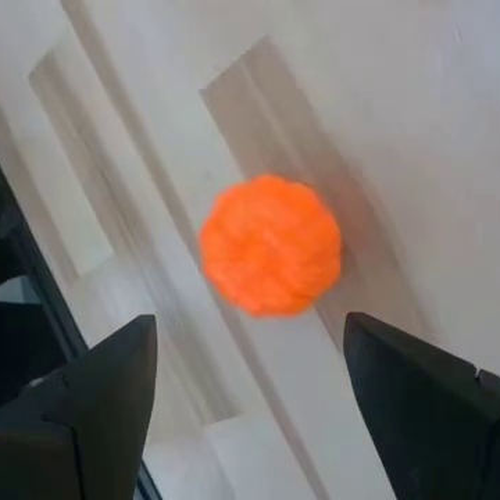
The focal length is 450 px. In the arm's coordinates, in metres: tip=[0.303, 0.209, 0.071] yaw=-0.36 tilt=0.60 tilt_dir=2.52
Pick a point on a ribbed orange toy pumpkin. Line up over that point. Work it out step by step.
Ribbed orange toy pumpkin: pixel (270, 231)
Spot straight below the gripper: (326, 280)
Gap right in the image ≈ -0.019 m
Gap up in the image ≈ 0.015 m
Image right, in the arm's axes = (cos(yaw), sin(yaw)) = (cos(-0.36), sin(-0.36)) = (0.936, -0.352)
Image up, in the arm's axes = (-sin(yaw), cos(yaw)) = (0.352, 0.936)
Move = gap right × image right + gap up × image up = -0.019 × (0.936, -0.352) + 0.015 × (0.352, 0.936) = (-0.013, 0.021) m
New position = tip + move = (0.303, 0.209) + (-0.013, 0.021) = (0.290, 0.230) m
Distance to move = √((-0.013)² + 0.021²) = 0.025 m
Lined up before moving (within 0.02 m)? 0.025 ≥ 0.02, so no
